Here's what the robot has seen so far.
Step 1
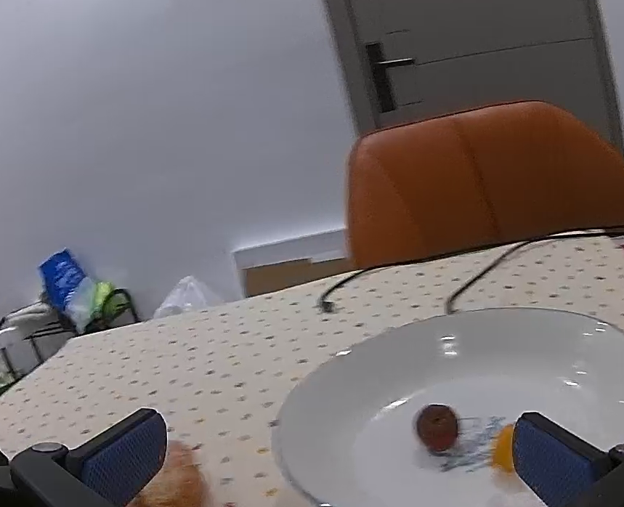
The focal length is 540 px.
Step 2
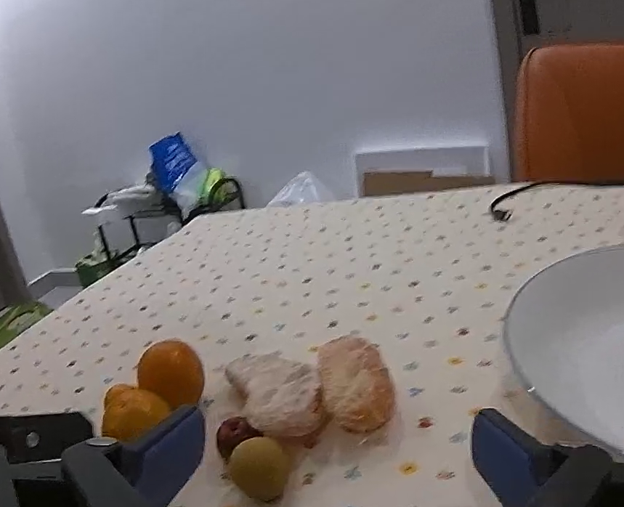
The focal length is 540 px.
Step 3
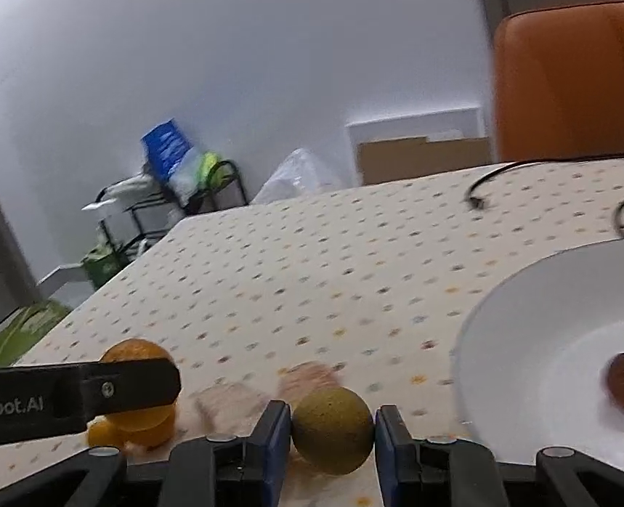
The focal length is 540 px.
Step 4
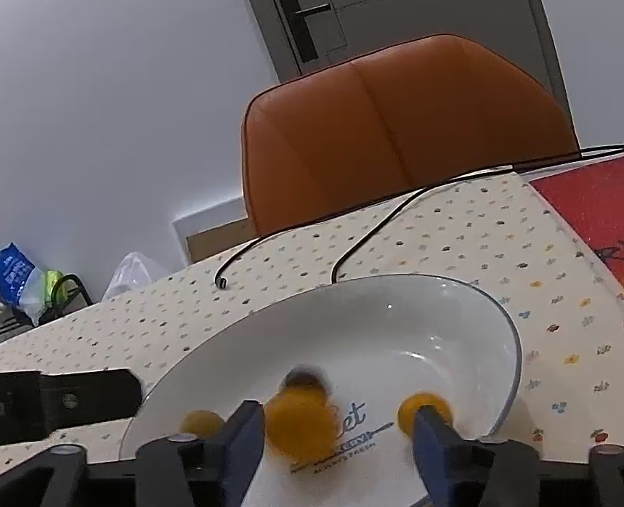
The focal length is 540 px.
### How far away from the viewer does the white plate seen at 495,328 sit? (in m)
Depth: 0.253 m.

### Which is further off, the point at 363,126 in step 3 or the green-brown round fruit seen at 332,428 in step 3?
The point at 363,126 in step 3.

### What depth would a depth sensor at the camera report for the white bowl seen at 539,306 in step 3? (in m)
The white bowl seen at 539,306 in step 3 sits about 0.285 m away.

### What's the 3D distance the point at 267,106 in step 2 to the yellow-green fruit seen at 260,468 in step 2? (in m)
Approximately 1.854 m.

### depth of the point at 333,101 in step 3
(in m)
Looks like 1.853 m.

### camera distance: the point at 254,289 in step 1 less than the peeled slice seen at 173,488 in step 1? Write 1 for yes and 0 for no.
0

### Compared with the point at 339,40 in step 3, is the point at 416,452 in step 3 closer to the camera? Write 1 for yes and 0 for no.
1

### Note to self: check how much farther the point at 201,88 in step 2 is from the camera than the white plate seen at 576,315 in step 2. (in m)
The point at 201,88 in step 2 is farther by 1.748 m.

